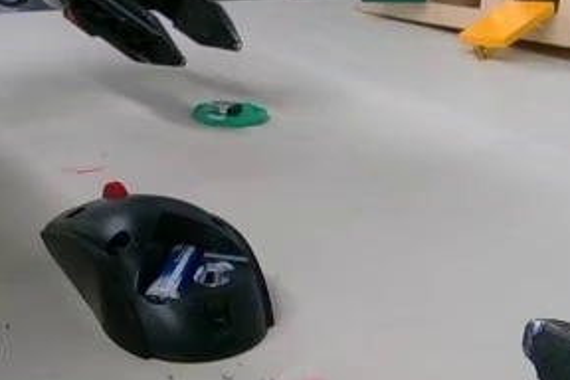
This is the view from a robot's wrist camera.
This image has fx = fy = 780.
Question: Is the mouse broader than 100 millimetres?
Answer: No

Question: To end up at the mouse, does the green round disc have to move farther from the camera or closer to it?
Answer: closer

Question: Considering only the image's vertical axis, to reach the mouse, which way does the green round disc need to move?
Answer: down

